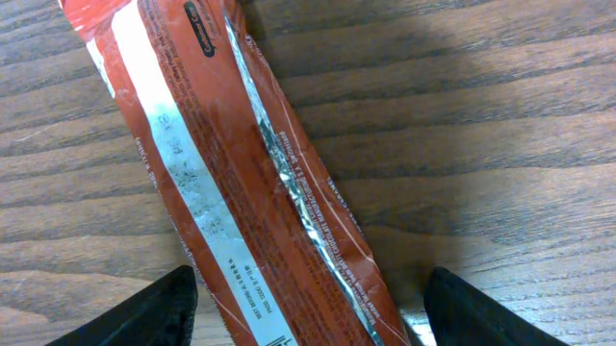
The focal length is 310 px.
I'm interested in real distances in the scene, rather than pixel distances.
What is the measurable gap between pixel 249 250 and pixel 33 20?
0.363ft

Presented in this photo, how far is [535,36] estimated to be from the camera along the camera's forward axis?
8.5cm

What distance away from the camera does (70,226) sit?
113 millimetres

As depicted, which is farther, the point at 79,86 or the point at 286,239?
the point at 79,86

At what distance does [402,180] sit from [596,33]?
64mm

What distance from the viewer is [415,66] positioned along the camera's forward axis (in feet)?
0.298

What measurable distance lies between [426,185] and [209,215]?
0.063 m

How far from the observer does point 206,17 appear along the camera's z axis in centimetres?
8.1

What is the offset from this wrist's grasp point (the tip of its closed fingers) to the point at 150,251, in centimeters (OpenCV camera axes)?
(-5.5, -0.6, 1.4)

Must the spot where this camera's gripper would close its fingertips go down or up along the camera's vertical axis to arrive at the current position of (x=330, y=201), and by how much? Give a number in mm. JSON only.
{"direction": "up", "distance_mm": 26}

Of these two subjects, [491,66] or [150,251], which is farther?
[150,251]

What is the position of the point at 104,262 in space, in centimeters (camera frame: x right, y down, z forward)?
(-7.5, 3.3, 11.3)

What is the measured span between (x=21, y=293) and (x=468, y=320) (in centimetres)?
15.6

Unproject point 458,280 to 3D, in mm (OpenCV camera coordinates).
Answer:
(39, 28, 81)

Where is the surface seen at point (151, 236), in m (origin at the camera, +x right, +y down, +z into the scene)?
(-0.056, 0.022, 0.109)

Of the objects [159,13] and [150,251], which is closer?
[159,13]

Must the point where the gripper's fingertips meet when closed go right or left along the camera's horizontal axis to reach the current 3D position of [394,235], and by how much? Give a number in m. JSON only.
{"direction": "right", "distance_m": 0.027}

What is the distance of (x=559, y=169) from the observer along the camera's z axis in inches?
3.46

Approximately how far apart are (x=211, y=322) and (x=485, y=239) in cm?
9.4

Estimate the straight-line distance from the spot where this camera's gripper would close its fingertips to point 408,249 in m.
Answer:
0.033

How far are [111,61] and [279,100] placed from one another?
0.048 m

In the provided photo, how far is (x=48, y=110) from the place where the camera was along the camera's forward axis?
0.360 feet

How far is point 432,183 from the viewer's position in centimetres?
9.3

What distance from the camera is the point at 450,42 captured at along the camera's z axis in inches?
3.49

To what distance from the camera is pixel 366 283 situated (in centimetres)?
8.6
